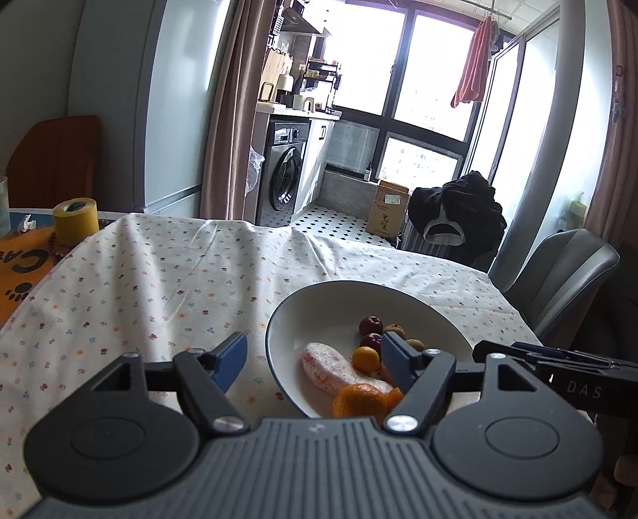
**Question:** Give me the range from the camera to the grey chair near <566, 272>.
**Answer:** ~82.4 cm.

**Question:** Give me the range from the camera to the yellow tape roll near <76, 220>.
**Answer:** ~32.4 cm.

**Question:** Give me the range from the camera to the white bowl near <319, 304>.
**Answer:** ~30.4 cm.

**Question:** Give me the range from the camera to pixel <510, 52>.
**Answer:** ~138.6 cm.

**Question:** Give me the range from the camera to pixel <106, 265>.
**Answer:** ~31.0 cm.

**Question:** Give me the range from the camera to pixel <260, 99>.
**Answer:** ~146.0 cm.

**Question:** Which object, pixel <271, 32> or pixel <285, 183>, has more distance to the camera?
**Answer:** Pixel <285, 183>.

